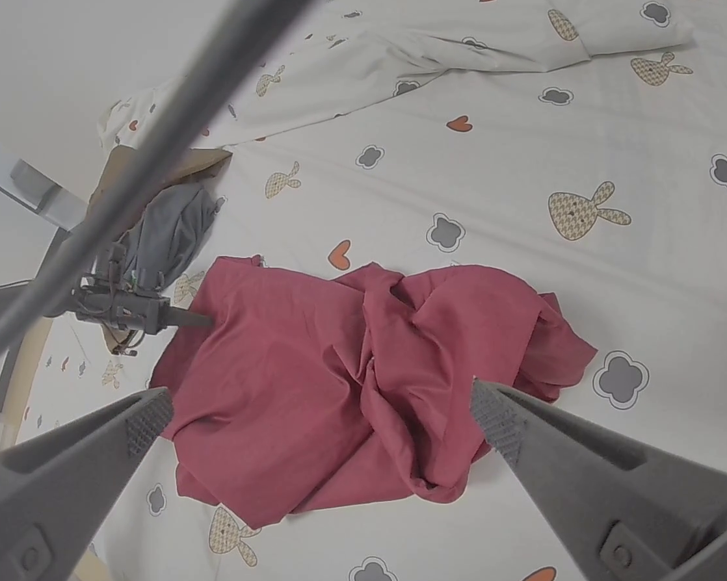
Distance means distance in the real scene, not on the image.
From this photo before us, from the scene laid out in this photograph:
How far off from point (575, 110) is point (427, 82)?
0.247 m

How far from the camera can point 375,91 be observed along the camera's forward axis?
0.520 m

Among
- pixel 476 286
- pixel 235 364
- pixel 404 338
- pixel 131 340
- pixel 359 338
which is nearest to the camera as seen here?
pixel 476 286

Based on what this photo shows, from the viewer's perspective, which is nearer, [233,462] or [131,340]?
[233,462]

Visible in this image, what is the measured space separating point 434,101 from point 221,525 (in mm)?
662

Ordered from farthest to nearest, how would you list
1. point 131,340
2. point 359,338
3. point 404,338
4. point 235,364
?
point 131,340 > point 235,364 > point 359,338 > point 404,338

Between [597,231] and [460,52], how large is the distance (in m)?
0.333

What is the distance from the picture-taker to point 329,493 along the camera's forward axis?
319mm

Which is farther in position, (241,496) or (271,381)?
(271,381)

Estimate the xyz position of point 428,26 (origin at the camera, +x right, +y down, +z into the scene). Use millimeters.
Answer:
(119, -418, 442)

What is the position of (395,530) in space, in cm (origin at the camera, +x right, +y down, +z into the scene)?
(3.4, 22.8, 29.4)

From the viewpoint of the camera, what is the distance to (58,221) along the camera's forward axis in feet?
8.473

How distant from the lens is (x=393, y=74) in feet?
1.618

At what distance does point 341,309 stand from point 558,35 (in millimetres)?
460

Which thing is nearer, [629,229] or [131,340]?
[629,229]

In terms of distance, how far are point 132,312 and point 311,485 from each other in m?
0.312

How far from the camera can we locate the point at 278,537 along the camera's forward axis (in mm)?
333

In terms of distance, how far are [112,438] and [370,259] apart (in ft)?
1.211

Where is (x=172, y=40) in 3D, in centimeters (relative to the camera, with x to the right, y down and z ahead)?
(-66.4, -85.9, 85.5)

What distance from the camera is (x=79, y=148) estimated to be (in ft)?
4.370

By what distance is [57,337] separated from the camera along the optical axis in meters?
0.775

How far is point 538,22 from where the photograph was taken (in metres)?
0.352

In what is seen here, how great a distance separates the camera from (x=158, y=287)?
1.925 feet
